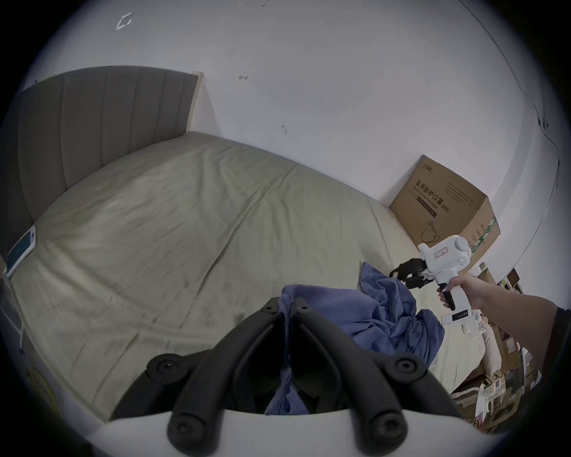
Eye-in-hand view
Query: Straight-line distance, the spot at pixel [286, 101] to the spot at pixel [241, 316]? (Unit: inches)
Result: 39.7
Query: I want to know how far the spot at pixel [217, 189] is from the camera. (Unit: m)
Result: 0.449
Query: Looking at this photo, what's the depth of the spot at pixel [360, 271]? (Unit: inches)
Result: 16.1
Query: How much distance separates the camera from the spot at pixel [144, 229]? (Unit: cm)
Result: 25.8
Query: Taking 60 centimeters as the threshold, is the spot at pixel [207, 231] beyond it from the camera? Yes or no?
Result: no
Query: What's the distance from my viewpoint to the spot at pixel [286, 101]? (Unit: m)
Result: 0.769
